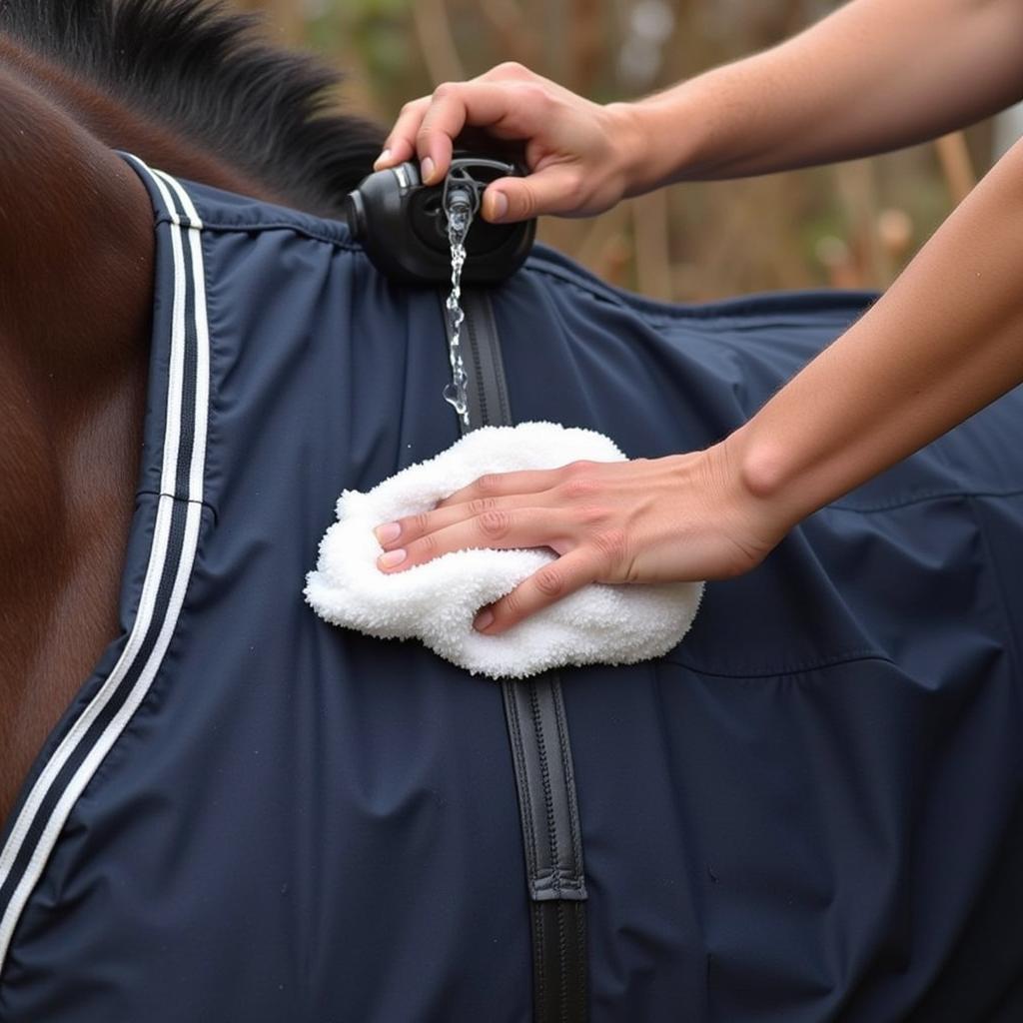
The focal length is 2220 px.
Report the depth value at the white terry cloth at <486, 569>. In inches, please. Number only.
=> 40.1
